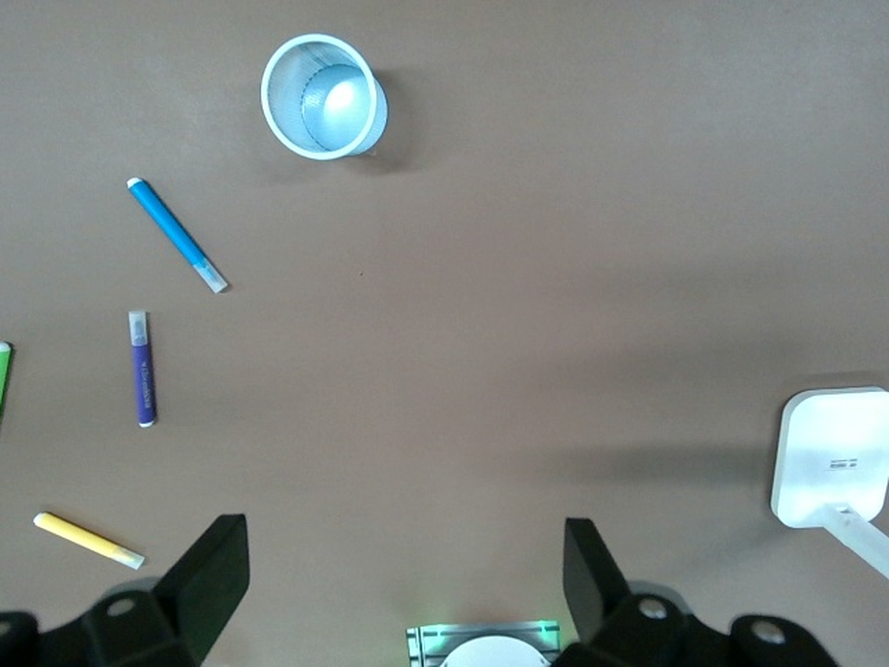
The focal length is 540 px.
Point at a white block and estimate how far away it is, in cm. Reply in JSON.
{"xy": [829, 459], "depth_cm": 59.0}
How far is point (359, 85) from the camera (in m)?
0.49
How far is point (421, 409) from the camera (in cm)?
59.1
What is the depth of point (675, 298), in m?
0.55
